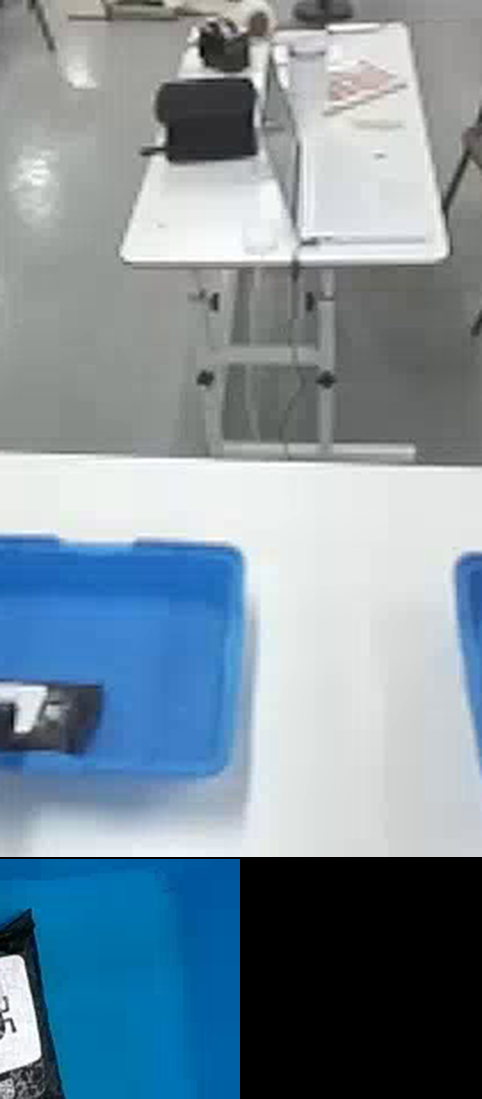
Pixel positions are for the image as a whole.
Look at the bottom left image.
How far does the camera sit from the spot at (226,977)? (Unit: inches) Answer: 10.2 in.
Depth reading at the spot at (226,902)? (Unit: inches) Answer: 9.8 in.
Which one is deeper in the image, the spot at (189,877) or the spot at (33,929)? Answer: The spot at (189,877).
